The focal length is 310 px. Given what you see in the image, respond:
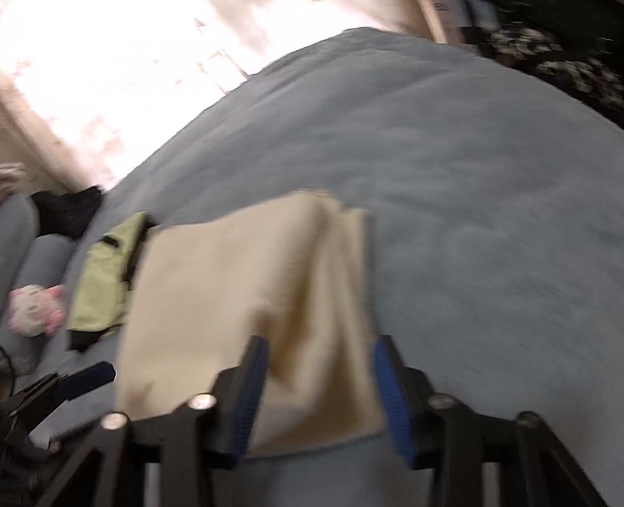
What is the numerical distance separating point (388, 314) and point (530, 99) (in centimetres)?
38.1

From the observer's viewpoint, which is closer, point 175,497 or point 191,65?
point 175,497

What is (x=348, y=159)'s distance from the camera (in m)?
0.434

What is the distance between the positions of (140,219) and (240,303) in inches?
19.74

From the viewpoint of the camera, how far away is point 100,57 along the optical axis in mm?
920

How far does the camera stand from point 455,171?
0.316 metres

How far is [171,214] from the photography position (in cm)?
64.9

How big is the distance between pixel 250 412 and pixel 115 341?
1.733ft

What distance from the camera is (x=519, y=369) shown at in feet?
0.546

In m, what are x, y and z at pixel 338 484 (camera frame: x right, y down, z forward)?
(0.019, 0.170, 0.178)

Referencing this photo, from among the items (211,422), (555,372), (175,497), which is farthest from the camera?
(555,372)

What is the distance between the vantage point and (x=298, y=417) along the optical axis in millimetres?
192

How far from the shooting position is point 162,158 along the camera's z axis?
3.473 ft

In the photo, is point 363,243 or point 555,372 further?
point 363,243

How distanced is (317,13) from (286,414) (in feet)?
4.549

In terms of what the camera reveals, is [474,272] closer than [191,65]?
Yes

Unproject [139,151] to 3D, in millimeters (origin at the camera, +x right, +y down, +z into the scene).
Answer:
(-855, -508, 1283)

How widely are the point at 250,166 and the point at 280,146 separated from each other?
0.238ft

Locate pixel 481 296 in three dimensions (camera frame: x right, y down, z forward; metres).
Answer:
(0.136, 0.034, 0.218)

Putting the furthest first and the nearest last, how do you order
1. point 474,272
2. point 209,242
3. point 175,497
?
point 209,242, point 474,272, point 175,497

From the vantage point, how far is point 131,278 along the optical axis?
1.766 feet

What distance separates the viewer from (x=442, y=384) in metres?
0.193

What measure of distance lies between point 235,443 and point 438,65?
0.673m
